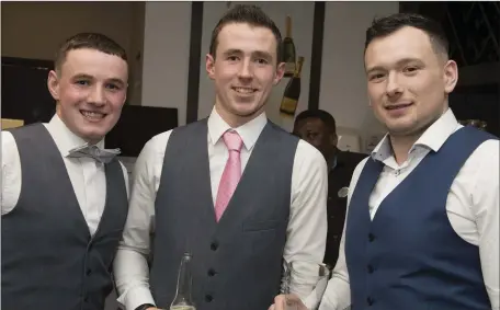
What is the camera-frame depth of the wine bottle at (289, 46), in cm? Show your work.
Edges: (289, 16), (289, 76)
Real span across the view ≈ 35.1 cm
Apparent span = 76 − 16 = 60 px
Focal length ≈ 610 px
Depth = focal length × real span / apparent span = 610 × 35.1 / 60 = 356.9 cm
